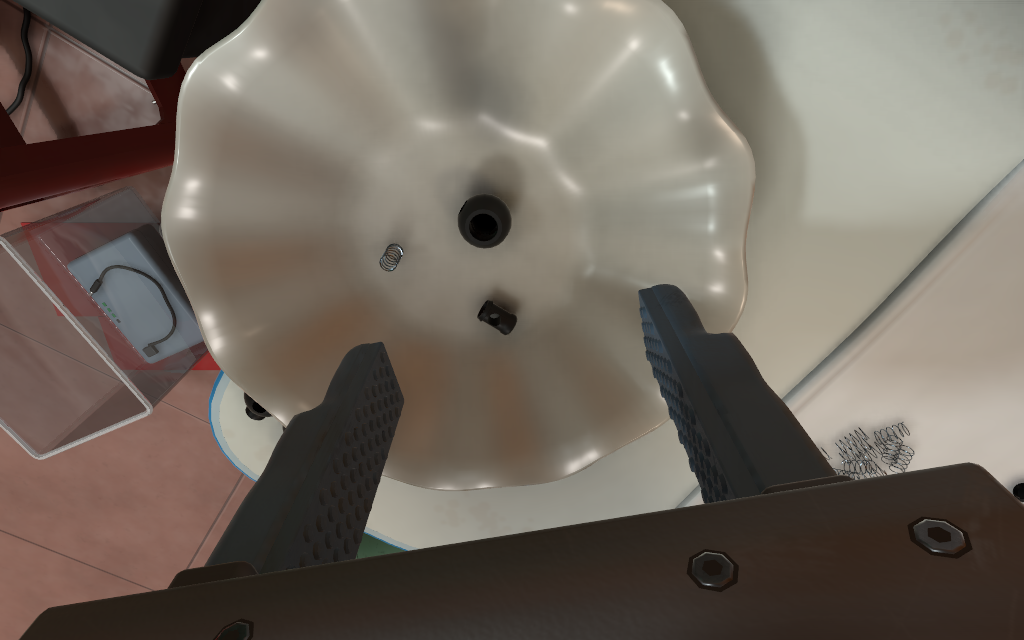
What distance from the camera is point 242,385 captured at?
197 millimetres

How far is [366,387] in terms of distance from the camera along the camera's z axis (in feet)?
0.440

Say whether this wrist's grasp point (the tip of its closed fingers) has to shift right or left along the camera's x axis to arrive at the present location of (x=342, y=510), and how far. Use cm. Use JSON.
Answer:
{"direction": "left", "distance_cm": 3.3}

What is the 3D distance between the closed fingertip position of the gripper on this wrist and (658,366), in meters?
0.040

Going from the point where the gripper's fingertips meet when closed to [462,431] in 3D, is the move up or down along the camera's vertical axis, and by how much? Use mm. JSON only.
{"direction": "down", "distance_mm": 35}

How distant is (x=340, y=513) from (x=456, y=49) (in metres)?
0.128

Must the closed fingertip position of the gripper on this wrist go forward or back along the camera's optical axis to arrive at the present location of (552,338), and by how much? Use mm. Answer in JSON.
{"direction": "forward", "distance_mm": 64}

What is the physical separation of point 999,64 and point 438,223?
0.189 m

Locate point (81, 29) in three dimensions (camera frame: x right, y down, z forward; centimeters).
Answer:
(-17.7, -11.9, 23.4)

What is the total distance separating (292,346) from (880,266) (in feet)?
0.714

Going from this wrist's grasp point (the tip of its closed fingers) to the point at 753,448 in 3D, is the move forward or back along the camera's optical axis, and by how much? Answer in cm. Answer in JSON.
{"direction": "back", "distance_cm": 6.7}

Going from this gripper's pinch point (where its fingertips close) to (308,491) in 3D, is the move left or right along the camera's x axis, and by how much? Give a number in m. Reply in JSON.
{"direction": "left", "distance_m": 0.037}

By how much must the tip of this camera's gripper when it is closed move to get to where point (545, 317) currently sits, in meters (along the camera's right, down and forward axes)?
(0.012, -0.008, 0.065)

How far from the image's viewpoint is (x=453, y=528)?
0.275 m

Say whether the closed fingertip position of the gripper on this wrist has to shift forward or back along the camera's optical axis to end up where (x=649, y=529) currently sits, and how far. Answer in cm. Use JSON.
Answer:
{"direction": "back", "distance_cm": 9.1}

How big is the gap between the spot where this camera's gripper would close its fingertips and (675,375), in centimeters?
5.2

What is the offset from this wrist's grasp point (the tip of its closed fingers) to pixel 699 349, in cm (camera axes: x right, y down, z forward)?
(3.6, -0.2, -4.1)

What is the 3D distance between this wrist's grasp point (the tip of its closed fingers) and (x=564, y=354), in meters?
0.064

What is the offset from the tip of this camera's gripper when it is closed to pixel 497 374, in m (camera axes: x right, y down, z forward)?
(-0.006, 0.014, 0.068)

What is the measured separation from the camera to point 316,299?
205mm
